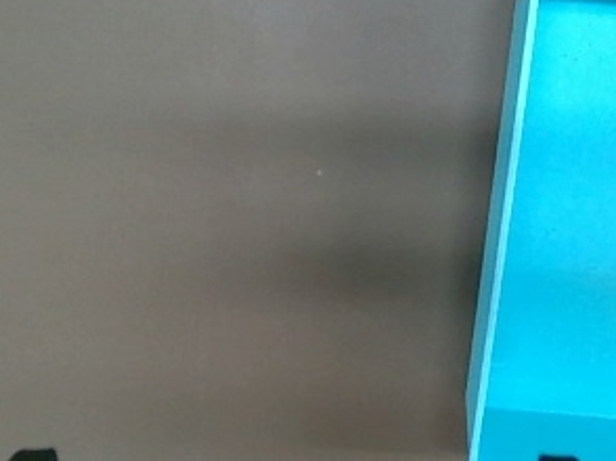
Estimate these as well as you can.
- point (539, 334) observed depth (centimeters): 57
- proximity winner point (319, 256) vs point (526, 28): point (526, 28)
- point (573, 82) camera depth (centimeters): 52
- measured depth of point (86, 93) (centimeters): 55
